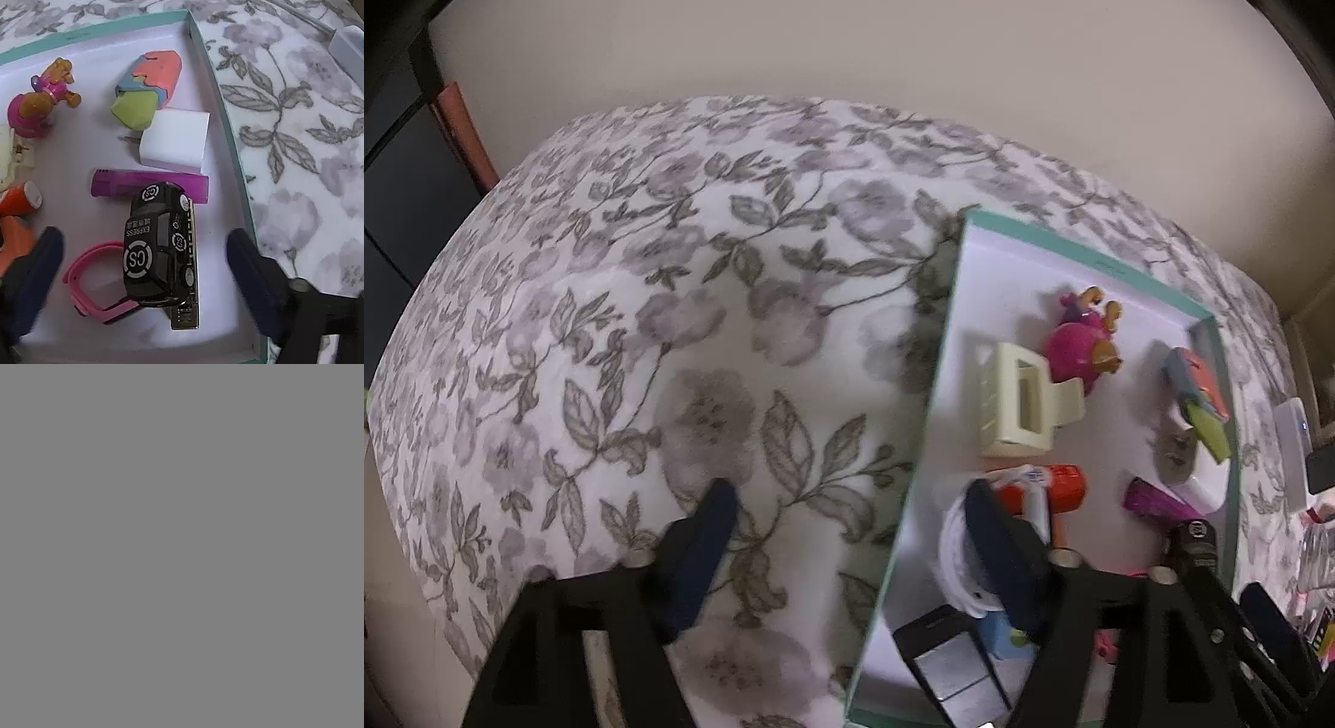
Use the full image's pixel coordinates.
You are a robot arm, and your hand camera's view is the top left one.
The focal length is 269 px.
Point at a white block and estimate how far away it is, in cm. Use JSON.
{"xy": [174, 138], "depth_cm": 17.1}
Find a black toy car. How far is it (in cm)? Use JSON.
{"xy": [159, 243], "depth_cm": 12.3}
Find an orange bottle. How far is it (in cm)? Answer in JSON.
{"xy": [19, 197], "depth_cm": 17.3}
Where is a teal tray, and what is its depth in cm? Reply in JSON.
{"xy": [229, 130], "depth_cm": 16.8}
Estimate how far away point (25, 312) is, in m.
0.069
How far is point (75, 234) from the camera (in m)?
0.181
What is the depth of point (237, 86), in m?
0.217
